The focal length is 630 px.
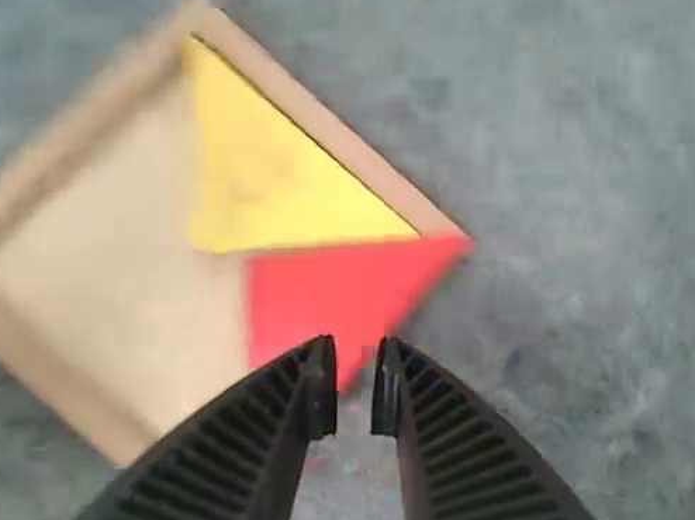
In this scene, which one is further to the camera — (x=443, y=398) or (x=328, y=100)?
(x=328, y=100)

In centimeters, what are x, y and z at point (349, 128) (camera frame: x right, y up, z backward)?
(0.1, 4.3, -20.9)

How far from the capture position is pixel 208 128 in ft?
0.681

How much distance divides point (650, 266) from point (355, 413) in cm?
11.0

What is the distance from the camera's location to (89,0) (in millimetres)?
210

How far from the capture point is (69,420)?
0.200 metres

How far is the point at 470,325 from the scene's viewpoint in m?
0.207

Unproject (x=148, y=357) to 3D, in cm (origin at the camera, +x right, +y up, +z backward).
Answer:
(-6.2, -3.1, -20.2)

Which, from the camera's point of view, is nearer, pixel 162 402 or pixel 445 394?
pixel 445 394

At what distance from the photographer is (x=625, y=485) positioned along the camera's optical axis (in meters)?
0.204

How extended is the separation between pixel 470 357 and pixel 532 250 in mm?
41

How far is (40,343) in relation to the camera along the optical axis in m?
0.202

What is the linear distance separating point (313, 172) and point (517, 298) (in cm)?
7.9

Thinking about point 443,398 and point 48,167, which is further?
point 48,167

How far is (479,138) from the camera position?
0.692ft

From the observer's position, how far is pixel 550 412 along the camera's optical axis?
0.205 m

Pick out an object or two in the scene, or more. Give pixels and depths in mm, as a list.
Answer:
- yellow triangle (265,177): 207 mm
- red triangle (335,290): 202 mm

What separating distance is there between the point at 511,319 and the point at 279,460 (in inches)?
5.04
